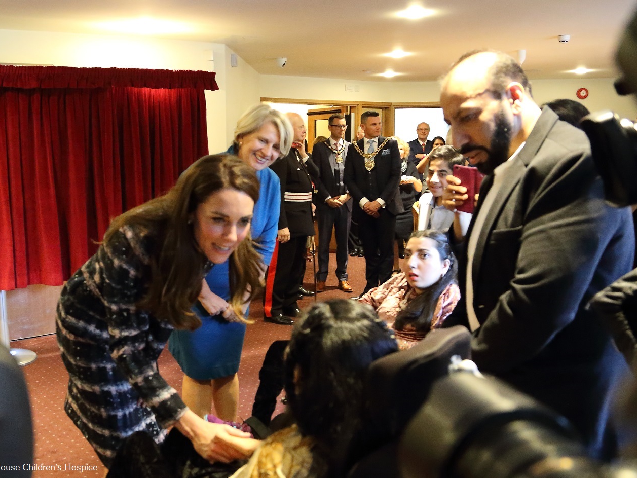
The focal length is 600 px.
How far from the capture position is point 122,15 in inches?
155

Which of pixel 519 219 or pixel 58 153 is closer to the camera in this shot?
pixel 519 219

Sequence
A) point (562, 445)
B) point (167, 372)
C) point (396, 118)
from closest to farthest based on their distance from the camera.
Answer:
1. point (562, 445)
2. point (167, 372)
3. point (396, 118)

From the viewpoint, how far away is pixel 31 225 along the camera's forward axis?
4163 mm

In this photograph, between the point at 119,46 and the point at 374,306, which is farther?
the point at 119,46

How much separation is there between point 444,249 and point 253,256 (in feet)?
3.51

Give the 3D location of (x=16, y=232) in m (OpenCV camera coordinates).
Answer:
(-2.08, -0.05, 4.09)

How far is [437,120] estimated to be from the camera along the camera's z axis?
9913 millimetres

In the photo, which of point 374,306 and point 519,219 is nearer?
point 519,219

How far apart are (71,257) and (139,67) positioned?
1568 mm

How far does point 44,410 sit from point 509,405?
128 inches

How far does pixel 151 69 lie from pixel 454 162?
239 cm

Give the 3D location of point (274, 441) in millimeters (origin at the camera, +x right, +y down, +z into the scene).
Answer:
(-83, 384, 1135)

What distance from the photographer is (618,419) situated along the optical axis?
0.98ft

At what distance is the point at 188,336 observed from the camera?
6.73 feet

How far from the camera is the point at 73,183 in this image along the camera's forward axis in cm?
419

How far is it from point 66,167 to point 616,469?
14.5ft

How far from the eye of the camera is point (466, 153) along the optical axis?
4.57 feet

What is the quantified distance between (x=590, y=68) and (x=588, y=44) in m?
2.08

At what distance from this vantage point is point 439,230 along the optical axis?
2.91 meters

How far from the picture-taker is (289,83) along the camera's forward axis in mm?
7756

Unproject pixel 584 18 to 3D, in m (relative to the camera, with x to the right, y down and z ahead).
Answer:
(2.02, -1.68, 4.61)

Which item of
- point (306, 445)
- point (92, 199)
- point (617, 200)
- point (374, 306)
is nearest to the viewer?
point (617, 200)
